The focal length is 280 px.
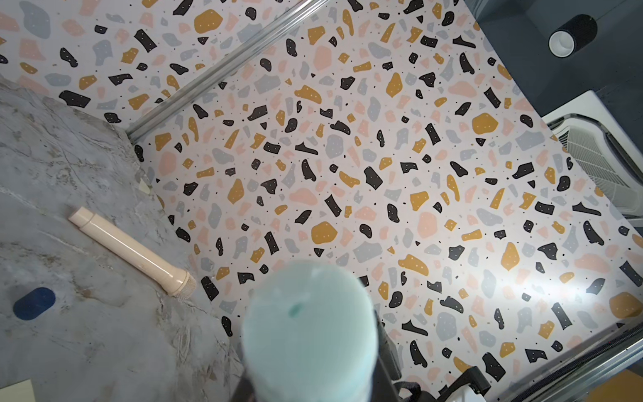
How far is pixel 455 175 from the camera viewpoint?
726mm

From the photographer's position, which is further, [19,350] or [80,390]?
[80,390]

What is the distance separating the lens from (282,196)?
0.734 m

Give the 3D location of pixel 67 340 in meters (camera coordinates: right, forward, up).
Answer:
(-0.307, 0.336, -0.157)

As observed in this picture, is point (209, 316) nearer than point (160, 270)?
No

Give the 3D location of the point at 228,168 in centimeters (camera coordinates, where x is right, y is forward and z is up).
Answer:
(-25.1, 74.5, 8.0)

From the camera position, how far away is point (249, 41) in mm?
728

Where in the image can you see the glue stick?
(310,347)

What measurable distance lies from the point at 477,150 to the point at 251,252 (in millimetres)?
639

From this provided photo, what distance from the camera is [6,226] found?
34.0cm

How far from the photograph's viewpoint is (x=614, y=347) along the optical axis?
2.016 feet

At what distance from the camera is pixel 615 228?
27.17 inches

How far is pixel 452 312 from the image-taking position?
69.0 centimetres

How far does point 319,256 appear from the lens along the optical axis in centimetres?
71.9

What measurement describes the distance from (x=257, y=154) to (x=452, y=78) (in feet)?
1.823

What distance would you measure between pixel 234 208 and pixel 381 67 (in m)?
0.528

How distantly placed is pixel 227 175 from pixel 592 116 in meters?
2.475

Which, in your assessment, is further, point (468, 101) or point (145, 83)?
point (468, 101)
